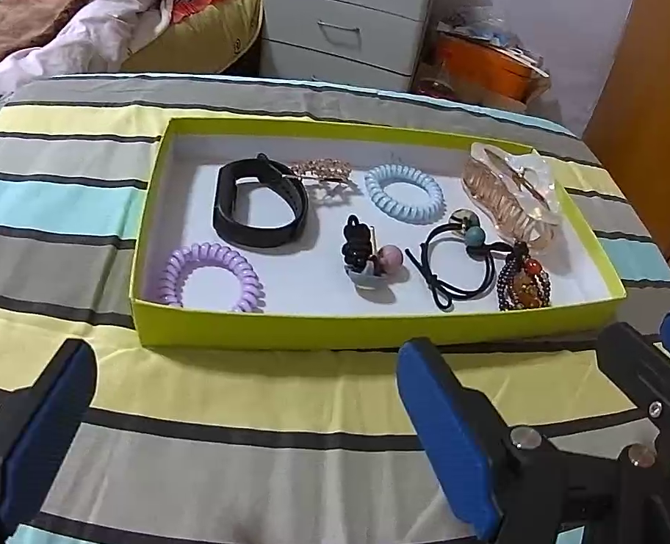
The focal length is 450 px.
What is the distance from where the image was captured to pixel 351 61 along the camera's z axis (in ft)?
3.27

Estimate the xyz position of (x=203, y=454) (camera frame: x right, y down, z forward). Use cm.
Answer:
(-5.1, 7.7, 17.2)

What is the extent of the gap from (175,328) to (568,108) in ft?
5.07

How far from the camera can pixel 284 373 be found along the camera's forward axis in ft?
0.67

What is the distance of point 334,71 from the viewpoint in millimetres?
1029

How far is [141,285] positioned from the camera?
19.5cm

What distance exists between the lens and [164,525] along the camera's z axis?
149mm

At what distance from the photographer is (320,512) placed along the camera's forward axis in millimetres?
167

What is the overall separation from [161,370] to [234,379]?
3.4 centimetres

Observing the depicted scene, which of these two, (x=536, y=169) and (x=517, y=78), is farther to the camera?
(x=517, y=78)

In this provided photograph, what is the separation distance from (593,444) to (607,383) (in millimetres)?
44

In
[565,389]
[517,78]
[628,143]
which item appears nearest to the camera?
[565,389]

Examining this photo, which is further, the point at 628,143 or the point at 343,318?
the point at 628,143

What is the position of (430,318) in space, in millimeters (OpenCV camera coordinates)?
(44, 21, 203)

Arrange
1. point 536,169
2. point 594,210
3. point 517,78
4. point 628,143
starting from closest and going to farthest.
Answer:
1. point 536,169
2. point 594,210
3. point 628,143
4. point 517,78

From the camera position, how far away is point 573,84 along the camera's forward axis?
49.70 inches

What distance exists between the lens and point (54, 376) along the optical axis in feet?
0.28

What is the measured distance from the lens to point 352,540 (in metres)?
0.16

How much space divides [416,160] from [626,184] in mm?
926

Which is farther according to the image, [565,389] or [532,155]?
[532,155]

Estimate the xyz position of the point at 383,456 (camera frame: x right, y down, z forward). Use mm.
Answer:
(24, 82, 189)

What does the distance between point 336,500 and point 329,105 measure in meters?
0.31

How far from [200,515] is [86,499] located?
4.6 cm
